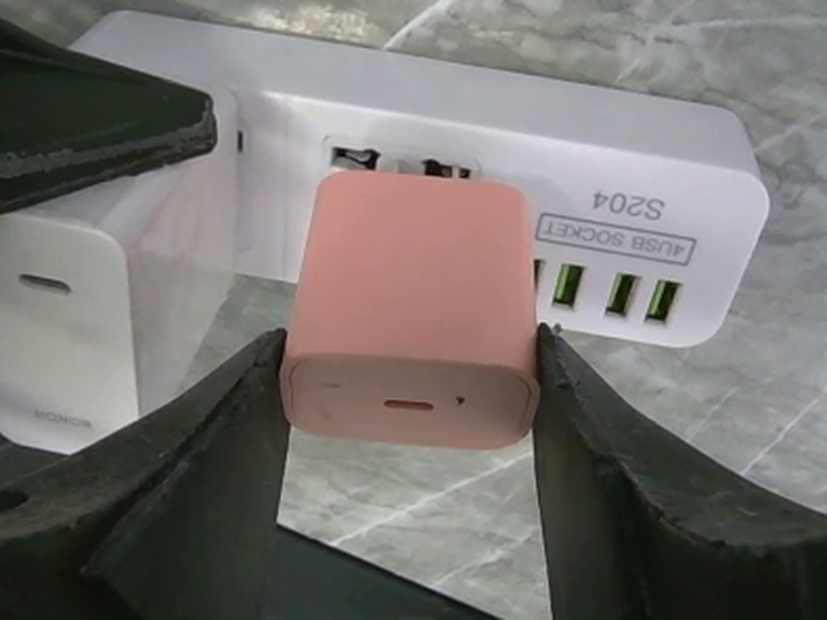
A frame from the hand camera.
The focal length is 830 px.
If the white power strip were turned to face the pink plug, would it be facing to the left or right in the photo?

left

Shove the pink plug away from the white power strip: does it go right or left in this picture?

left

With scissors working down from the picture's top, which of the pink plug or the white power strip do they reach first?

the white power strip

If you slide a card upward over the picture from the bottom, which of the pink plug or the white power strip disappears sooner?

the pink plug

